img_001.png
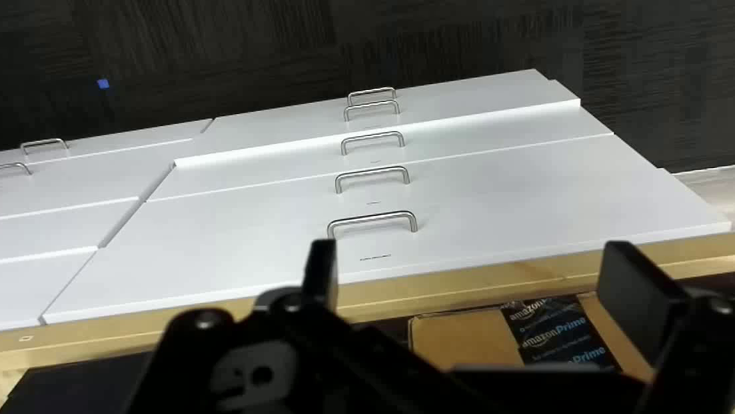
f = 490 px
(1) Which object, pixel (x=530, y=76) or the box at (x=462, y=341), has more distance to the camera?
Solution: pixel (x=530, y=76)
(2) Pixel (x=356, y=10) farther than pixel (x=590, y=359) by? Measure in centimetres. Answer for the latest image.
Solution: It's 83.7 centimetres farther away.
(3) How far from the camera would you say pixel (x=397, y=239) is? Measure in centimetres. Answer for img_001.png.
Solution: 59.2 centimetres from the camera.
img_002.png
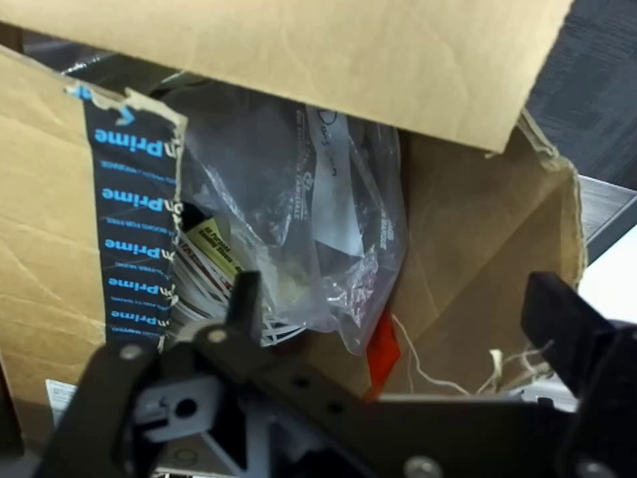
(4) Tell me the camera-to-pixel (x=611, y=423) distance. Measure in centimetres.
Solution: Pixel (x=611, y=423) sits about 8.3 centimetres away.
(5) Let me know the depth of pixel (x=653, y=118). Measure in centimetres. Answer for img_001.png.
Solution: 136.6 centimetres or so.
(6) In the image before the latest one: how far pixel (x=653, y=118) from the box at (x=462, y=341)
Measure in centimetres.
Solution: ~124.9 centimetres
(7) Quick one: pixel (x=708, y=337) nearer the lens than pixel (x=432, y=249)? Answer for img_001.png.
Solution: yep
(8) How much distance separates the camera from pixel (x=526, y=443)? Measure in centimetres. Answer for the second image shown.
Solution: Depth: 8.7 centimetres.
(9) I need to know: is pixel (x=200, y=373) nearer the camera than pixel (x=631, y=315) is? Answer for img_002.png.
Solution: yep
